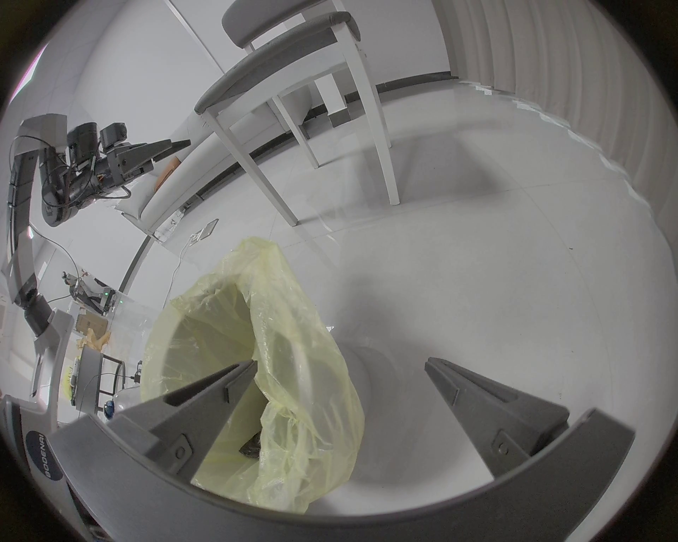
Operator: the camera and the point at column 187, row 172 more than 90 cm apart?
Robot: Yes.
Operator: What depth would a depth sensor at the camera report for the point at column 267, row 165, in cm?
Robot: 113.5
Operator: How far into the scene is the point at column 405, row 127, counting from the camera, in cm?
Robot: 69.4
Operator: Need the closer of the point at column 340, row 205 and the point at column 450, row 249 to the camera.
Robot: point at column 450, row 249
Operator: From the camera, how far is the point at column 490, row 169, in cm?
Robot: 39.2
